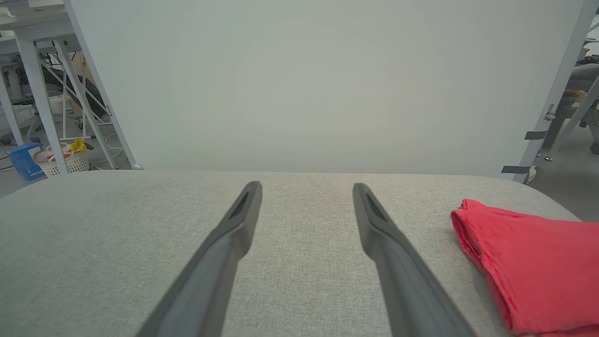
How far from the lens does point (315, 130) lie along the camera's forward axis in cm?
61.6

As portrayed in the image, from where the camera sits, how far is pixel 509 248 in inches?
8.59

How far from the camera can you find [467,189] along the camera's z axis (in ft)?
1.243

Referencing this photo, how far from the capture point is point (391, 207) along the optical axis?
33.6 cm

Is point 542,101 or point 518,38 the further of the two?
point 542,101

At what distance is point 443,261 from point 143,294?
317 mm

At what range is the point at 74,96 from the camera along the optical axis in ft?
7.092

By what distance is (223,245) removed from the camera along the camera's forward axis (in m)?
0.075

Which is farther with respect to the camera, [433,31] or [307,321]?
[433,31]

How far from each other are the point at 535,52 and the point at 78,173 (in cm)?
102.4

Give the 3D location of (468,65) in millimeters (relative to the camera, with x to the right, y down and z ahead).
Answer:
(362, -216, 474)

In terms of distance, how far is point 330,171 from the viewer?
0.662 metres

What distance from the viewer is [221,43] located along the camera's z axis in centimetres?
56.2

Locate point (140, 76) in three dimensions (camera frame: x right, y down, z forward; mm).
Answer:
(-457, -265, 654)

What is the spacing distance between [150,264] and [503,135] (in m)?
0.730

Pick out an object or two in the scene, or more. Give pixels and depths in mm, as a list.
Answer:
- garment (533,267): 198 mm

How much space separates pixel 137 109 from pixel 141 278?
2.133ft
